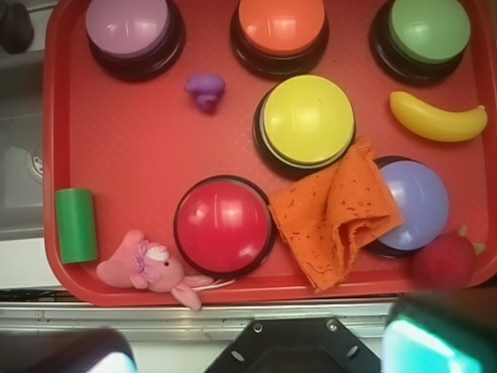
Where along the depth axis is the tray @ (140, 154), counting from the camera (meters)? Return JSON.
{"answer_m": 0.293}
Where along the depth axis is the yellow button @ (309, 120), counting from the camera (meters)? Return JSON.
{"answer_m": 0.261}
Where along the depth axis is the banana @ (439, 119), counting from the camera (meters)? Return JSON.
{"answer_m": 0.276}
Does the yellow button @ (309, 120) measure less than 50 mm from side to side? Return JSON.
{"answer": false}
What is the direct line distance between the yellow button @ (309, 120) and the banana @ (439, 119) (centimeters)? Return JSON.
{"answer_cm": 11.4}
